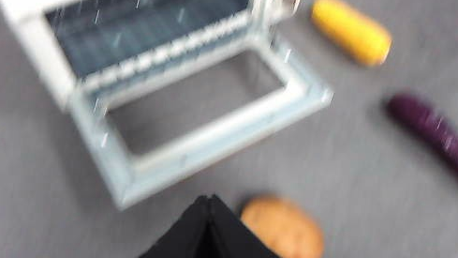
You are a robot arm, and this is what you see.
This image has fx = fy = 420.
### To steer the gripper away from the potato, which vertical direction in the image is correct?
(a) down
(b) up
b

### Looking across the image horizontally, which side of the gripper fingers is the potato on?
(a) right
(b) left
a

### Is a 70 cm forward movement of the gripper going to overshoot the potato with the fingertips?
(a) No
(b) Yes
b

